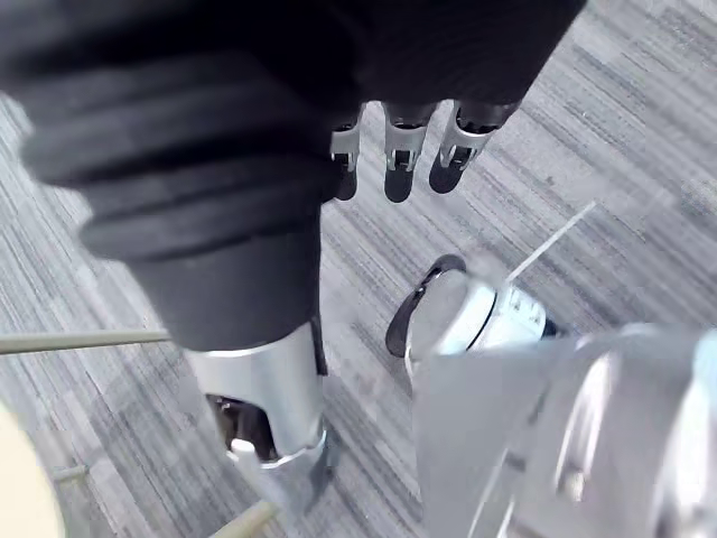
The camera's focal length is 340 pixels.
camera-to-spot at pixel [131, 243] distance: 4.8 cm
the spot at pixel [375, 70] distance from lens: 6.2 cm
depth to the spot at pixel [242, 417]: 6.2 cm
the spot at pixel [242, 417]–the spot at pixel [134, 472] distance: 75.0 cm
